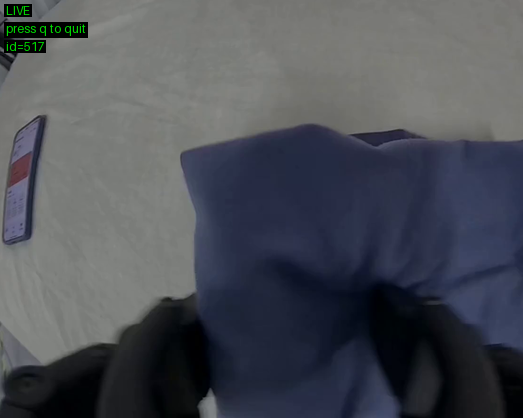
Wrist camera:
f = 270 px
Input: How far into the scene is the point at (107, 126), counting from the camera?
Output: 24.0 cm
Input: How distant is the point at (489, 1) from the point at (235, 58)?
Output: 32.1 cm
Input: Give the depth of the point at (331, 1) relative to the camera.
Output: 21.3 cm
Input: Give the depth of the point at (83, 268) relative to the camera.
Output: 21.5 cm
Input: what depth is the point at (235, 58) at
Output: 22.0 cm
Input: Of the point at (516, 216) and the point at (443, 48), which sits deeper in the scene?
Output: the point at (443, 48)
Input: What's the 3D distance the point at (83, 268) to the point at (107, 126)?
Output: 13.9 cm
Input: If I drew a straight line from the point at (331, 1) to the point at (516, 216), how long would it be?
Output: 26.2 cm
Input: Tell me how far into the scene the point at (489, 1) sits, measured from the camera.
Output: 17.0 cm
